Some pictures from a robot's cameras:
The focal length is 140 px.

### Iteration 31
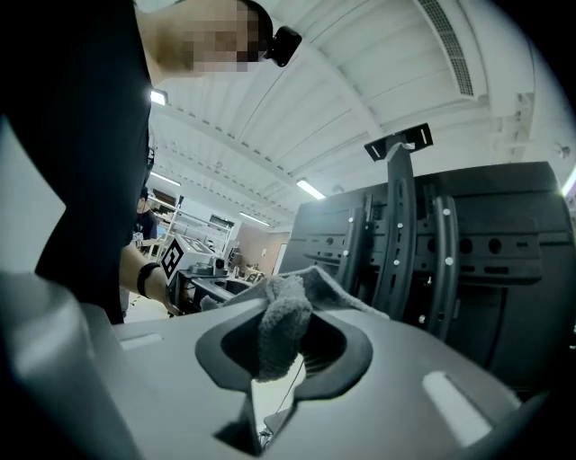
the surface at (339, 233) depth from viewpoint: 0.43m
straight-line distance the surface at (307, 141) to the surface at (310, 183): 0.61m
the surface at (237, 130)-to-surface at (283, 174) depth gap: 0.74m

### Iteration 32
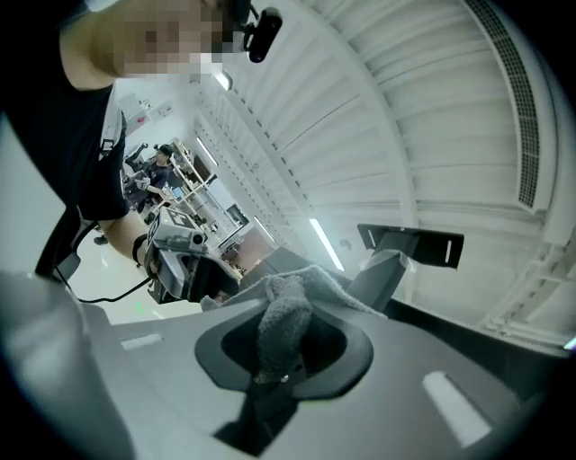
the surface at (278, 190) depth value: 3.09m

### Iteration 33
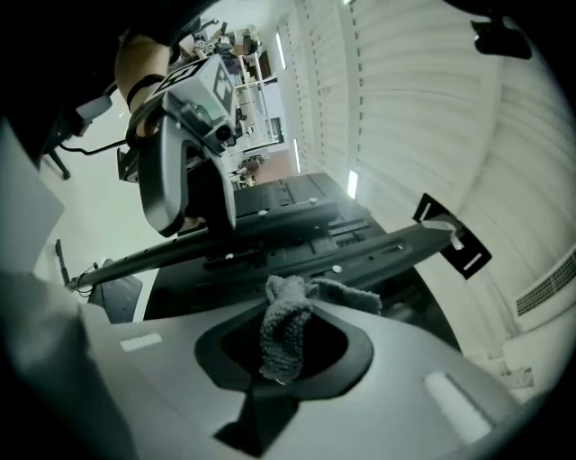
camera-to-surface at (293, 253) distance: 0.23m
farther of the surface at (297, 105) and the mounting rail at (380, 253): The surface at (297, 105)
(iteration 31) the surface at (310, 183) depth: 1.97m
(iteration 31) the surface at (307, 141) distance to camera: 1.70m
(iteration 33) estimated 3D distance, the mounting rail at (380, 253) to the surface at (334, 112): 3.15m
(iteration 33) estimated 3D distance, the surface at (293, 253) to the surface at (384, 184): 2.09m
